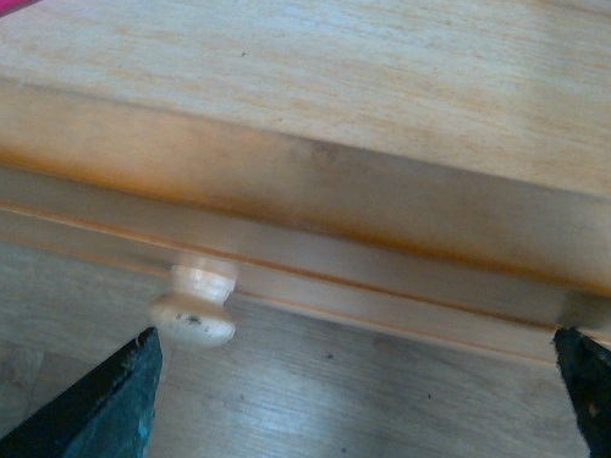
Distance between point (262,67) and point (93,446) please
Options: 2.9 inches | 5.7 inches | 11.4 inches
5.7 inches
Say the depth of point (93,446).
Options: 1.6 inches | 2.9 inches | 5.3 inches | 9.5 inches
2.9 inches
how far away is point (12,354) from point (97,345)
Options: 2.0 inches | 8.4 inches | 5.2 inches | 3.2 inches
3.2 inches
